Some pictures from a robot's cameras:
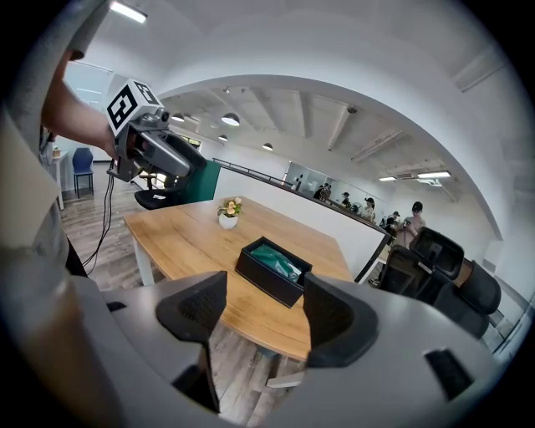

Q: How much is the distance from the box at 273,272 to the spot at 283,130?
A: ~6.44m.
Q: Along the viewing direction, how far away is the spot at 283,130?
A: ~5.30m.
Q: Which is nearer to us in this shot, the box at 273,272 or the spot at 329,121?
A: The box at 273,272.
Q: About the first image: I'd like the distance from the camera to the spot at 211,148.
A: ~6.04m.
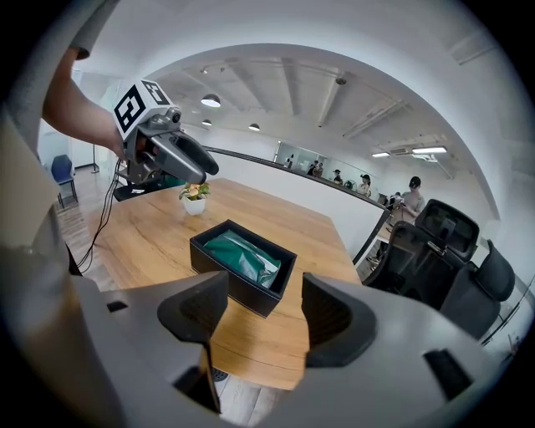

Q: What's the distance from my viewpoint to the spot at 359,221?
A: ~0.95m.
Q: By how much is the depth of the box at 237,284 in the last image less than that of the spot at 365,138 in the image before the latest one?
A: 3.32m.
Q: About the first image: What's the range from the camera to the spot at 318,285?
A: ~0.07m.
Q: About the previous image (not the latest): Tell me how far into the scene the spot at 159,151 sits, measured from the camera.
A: ~0.14m.
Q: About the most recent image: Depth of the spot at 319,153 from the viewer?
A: ~5.21m.
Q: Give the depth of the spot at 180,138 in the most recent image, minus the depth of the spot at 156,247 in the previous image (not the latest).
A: -0.14m.
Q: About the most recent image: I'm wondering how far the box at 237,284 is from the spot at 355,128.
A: ~6.12m.
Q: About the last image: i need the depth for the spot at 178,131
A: ~0.18m.
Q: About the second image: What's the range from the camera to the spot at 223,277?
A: ~0.10m.
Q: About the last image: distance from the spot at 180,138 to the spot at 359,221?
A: ~1.23m.
